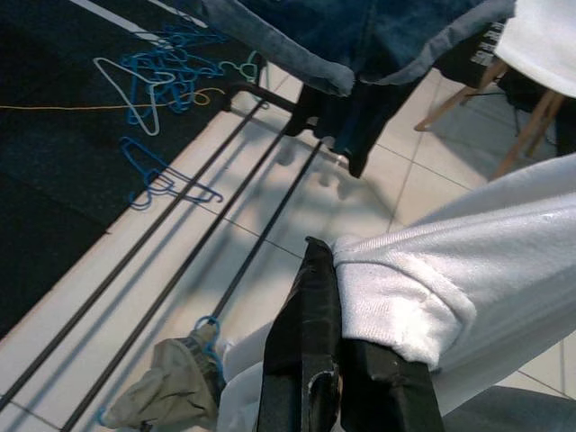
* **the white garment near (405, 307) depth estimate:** 0.072 meters
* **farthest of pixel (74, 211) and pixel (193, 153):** pixel (193, 153)
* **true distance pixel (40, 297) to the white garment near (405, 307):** 0.904 meters
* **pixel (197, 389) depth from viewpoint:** 0.664 meters
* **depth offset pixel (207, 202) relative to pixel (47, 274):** 0.199 meters
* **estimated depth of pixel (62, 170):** 0.929 meters
